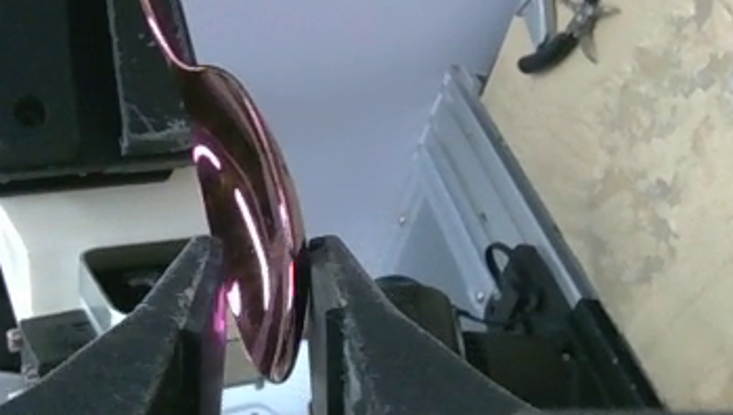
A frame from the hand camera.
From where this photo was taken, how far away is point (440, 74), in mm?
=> Around 744 mm.
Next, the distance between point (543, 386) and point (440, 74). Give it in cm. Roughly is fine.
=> Straight line: 31 cm.
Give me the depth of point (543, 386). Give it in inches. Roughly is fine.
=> Looks like 20 in.
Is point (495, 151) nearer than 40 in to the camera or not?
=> Yes.
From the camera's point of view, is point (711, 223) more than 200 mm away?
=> Yes.
